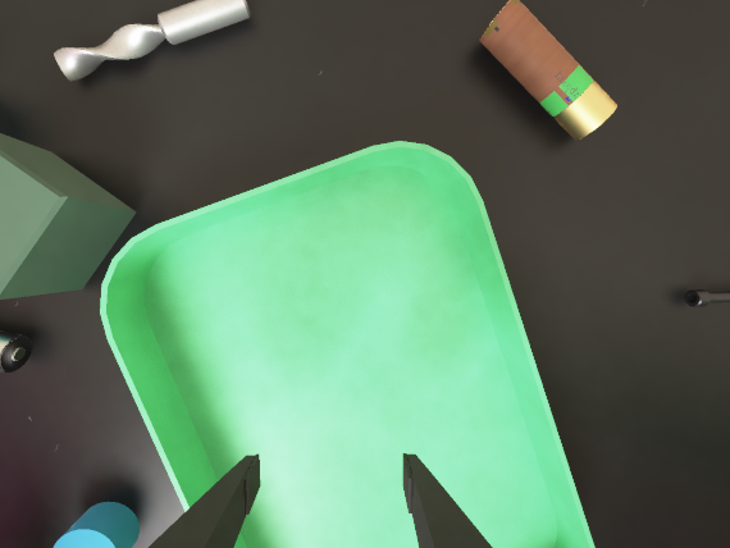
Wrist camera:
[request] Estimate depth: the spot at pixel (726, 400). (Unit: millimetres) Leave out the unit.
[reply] 205
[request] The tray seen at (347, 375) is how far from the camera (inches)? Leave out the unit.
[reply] 7.2
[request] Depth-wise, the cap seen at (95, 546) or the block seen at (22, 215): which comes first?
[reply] block
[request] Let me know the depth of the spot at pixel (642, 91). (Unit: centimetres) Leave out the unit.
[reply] 19.2
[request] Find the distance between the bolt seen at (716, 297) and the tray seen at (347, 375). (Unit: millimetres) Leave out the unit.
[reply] 202
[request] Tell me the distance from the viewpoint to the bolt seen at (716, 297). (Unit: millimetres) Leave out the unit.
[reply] 193
